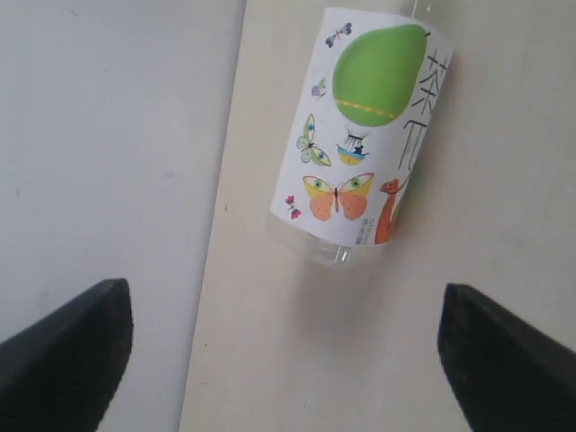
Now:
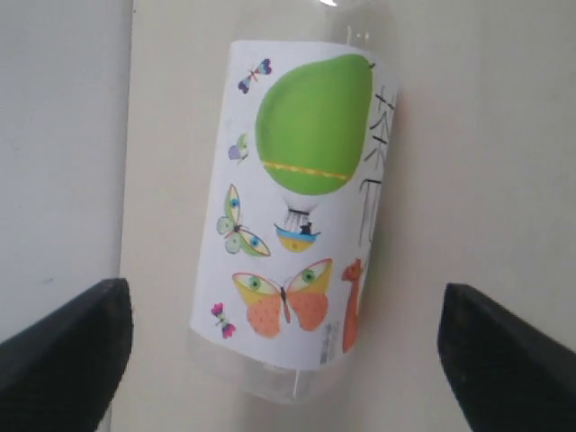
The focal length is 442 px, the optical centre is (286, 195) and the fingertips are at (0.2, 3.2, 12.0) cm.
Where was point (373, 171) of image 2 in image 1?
[419, 115]
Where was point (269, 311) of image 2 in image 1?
[325, 203]
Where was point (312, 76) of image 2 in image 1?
[380, 38]
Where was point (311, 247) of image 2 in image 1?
[360, 163]
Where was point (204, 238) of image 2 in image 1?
[287, 150]
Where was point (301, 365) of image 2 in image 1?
[342, 242]
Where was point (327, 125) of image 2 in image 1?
[385, 76]
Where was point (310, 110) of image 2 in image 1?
[375, 64]
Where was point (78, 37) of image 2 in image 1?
out of view
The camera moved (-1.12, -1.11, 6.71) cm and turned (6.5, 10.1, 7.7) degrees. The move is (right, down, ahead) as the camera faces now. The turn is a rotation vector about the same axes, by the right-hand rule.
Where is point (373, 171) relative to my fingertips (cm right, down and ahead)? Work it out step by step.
Match in image 1: (419, 115)
Lens distortion: small
Without the rotation = (419, 115) rotated by (-6.5, -10.1, -7.7) degrees = (328, 157)
Parallax in x = 328 − 373 = -45 px
Pixels from centre = 328 − 286 = 42 px
Depth = (focal length × move right − pixels from centre × move ahead) ÷ parallax = (442 × (-1.12) − 42 × 6.71) ÷ (-45) = (-495.04 − 281.82) ÷ (-45) = -776.86 ÷ (-45) = 17.3 cm
Right of the camera = (x − centre x) × depth ÷ focal length = (373 − 286) × 17.3 ÷ 442 = 3.4 cm
Down from the camera = (y − centre y) × depth ÷ focal length = (171 − 195) × 17.3 ÷ 442 = -0.9 cm
Offset = (right, down, depth) − fingertips = (3.4, -0.9, 17.3) − (0.2, 3.2, 12.0) = (3.2, -4.1, 5.3) cm
Between the fingers? no
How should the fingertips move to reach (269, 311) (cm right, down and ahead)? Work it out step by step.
Match in image 1: (325, 203)
Lens distortion: small
Without the rotation = (325, 203) rotated by (-6.5, -10.1, -7.7) degrees = (251, 253)
Parallax in y = 253 − 311 = -58 px
Pixels from centre = 253 − 195 = 58 px
Depth = (focal length × move down − pixels from centre × move ahead) ÷ parallax = (442 × (-1.11) − 58 × 6.71) ÷ (-58) = (-490.62 − 389.18) ÷ (-58) = -879.8 ÷ (-58) = 15.2 cm
Right of the camera = (x − centre x) × depth ÷ focal length = (269 − 286) × 15.2 ÷ 442 = -0.6 cm
Down from the camera = (y − centre y) × depth ÷ focal length = (311 − 195) × 15.2 ÷ 442 = 4.0 cm
Offset = (right, down, depth) − fingertips = (-0.6, 4.0, 15.2) − (0.2, 3.2, 12.0) = (-0.8, 0.8, 3.2) cm
Between the fingers? no
